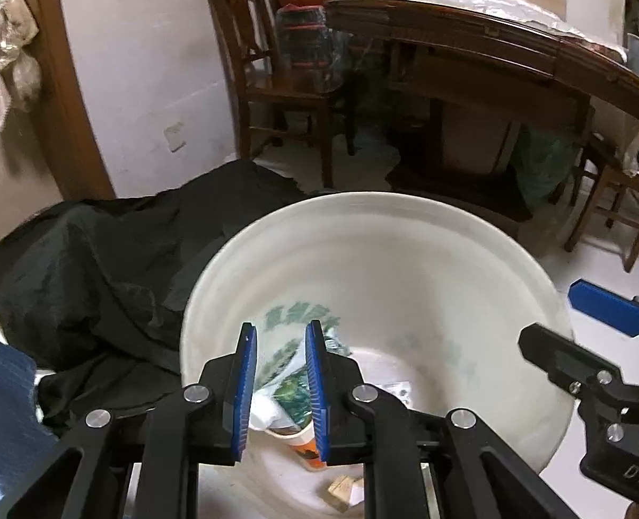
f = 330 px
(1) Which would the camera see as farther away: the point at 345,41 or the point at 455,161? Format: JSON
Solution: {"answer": "point at 345,41"}
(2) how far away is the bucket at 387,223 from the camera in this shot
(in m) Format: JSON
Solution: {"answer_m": 0.269}
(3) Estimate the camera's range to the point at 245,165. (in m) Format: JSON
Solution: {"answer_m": 1.110}
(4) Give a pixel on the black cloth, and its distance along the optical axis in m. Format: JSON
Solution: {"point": [102, 266], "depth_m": 0.616}
